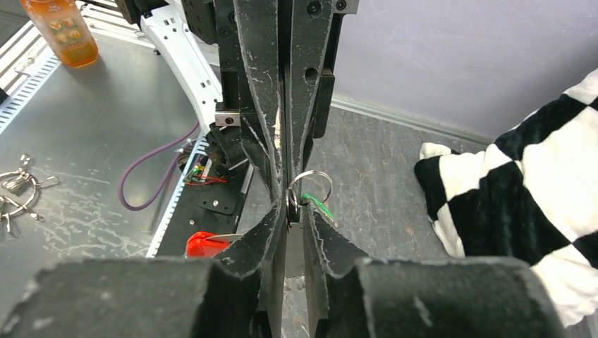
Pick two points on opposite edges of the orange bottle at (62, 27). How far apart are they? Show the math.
Real span ~ 8.2 cm
Edge pixels: (44, 39), (81, 16)
Span in pixels = sqrt((81 - 44)**2 + (39 - 16)**2) = 44 px
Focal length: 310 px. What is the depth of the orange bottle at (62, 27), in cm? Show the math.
Depth = focal length * real span / span in pixels = 310 * 8.2 / 44 = 57.8 cm
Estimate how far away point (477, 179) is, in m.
0.526
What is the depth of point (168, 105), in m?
0.650
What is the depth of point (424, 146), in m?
0.684
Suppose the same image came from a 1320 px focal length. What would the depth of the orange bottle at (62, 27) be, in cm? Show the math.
Depth = focal length * real span / span in pixels = 1320 * 8.2 / 44 = 246.0 cm
